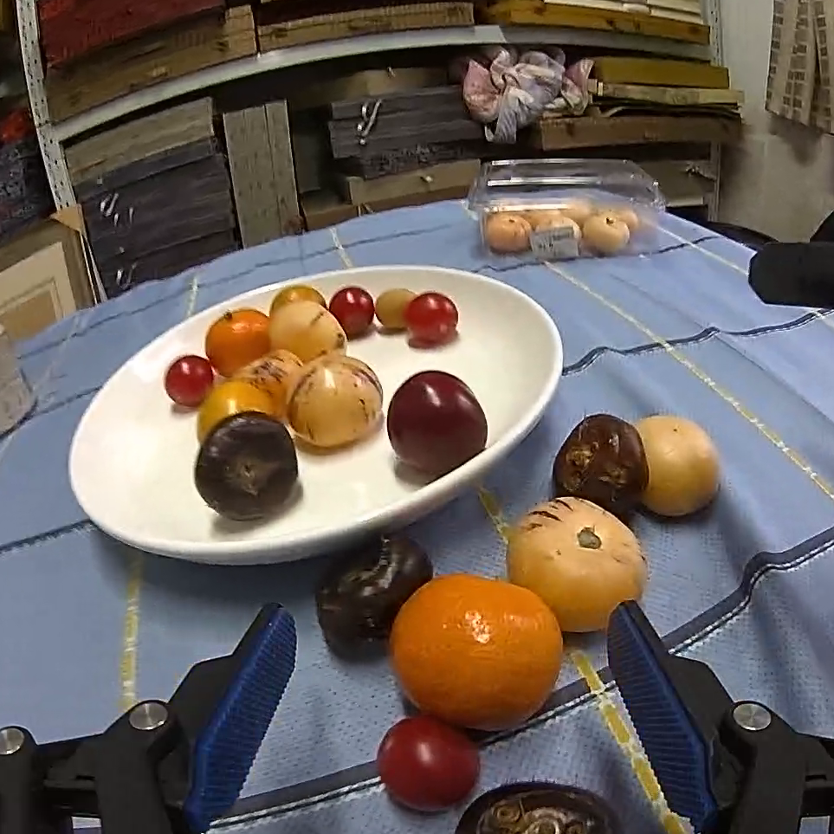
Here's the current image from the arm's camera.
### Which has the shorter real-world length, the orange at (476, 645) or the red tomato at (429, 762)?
The red tomato.

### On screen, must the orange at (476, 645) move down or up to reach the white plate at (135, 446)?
Up.

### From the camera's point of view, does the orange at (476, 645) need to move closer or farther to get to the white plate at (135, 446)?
Farther.

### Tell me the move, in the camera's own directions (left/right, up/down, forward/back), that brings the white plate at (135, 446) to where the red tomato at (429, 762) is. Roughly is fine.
165 millimetres to the right; 87 millimetres down; 130 millimetres back.

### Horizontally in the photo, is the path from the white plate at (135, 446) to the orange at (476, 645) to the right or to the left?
Right.

